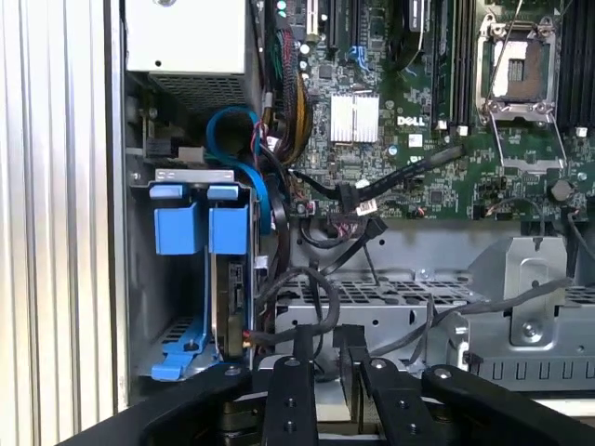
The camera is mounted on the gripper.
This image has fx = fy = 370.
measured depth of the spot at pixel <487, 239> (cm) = 37.0
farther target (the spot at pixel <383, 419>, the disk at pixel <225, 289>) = disk at pixel <225, 289>
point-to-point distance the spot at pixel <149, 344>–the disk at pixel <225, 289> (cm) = 7.4
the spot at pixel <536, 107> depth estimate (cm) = 34.5
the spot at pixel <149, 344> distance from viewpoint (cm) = 24.2
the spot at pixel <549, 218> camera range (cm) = 35.8
